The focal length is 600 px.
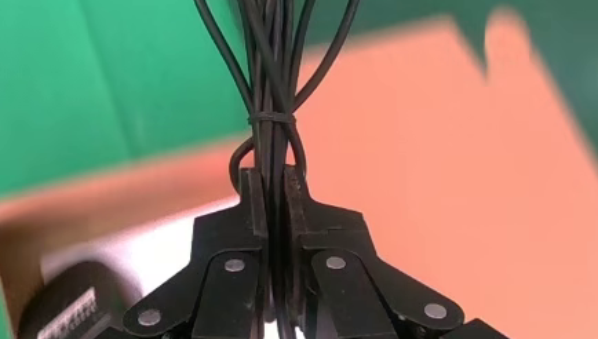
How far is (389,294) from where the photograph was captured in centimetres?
10.8

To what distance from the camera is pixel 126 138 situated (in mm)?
396

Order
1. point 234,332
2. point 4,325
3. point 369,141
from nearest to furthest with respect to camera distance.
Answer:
point 234,332, point 4,325, point 369,141

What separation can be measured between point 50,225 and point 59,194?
1.04 inches

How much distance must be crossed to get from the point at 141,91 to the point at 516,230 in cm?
28.0

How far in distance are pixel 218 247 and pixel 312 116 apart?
0.900 ft

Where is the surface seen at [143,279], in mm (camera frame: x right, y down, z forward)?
(-95, 67, 358)

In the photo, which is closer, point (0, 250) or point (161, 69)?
point (0, 250)

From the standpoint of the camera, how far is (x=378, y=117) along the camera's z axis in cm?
41.9

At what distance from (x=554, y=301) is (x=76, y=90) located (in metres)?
0.354

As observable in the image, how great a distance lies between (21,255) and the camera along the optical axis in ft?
1.060

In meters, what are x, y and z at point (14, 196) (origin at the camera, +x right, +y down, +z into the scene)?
(-0.169, 0.016, 0.341)

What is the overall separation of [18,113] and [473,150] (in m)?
0.314

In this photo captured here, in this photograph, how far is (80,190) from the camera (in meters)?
0.320

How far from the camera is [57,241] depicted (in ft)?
1.104

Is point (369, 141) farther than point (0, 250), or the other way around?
point (369, 141)

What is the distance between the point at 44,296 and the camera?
1.048 ft

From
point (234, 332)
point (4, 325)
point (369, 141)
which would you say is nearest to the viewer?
point (234, 332)

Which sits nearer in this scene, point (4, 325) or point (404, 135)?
point (4, 325)

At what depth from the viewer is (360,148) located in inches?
15.70

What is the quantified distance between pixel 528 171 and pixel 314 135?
18.2 centimetres

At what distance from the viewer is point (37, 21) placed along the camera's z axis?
39.7 cm

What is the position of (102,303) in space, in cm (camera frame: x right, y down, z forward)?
(-10.7, 7.3, 31.5)
